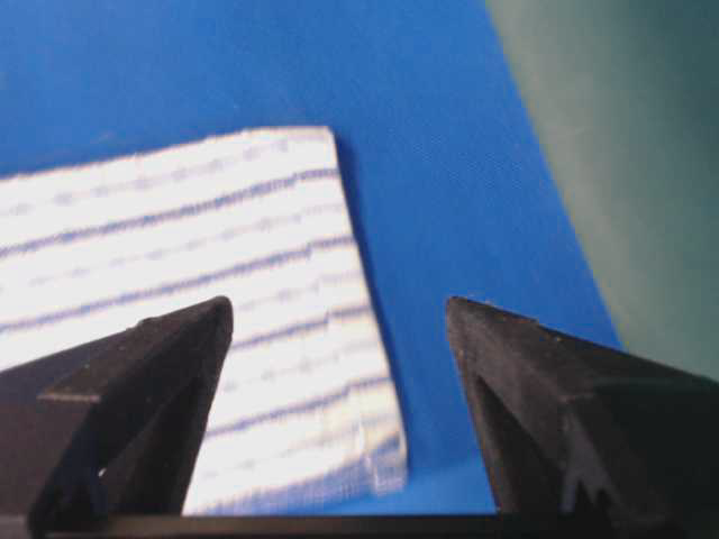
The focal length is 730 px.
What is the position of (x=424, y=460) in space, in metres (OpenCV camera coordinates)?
(0.025, 0.064, 0.259)

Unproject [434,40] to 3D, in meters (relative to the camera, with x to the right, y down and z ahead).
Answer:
(0.033, -0.101, 0.307)

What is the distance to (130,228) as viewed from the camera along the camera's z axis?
0.865 feet

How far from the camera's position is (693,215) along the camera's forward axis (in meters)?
0.30

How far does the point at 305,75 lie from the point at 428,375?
5.06 inches

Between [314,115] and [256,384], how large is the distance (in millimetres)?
109

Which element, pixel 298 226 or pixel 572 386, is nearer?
pixel 572 386

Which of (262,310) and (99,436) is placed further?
(262,310)

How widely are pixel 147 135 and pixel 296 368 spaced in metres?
0.10

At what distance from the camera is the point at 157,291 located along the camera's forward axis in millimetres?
259

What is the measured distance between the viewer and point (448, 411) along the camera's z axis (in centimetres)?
26.5

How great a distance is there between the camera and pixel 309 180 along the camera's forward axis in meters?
0.28

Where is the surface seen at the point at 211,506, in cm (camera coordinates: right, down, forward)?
(-4.8, 7.6, 24.3)

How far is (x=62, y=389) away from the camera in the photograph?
3.49 inches

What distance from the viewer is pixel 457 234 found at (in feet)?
0.93

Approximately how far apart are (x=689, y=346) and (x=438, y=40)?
0.525 feet

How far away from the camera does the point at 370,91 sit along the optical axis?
11.63 inches

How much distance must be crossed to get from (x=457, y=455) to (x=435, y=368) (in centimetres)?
3.2

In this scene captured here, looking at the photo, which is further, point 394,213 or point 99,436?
point 394,213

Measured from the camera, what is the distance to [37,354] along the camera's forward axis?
247 millimetres

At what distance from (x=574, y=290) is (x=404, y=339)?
0.235 ft
